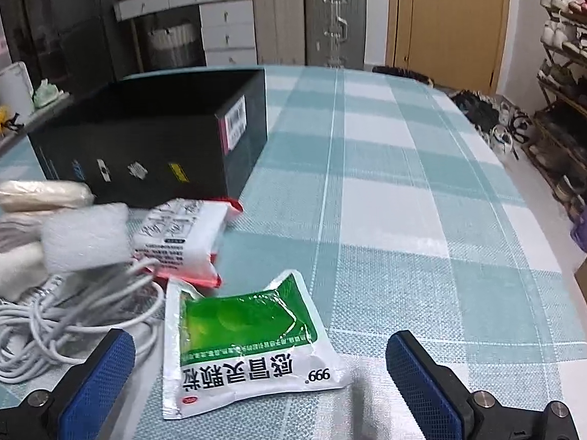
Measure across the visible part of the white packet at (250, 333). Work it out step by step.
Physical size: about 7.5 cm
Opposite edges: (163, 350), (321, 320)
Size in pixels = sqrt((321 - 163)^2 + (350 - 320)^2) = 161 px
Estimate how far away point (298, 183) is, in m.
0.237
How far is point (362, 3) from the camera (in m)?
1.262
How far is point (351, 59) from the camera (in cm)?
153.6
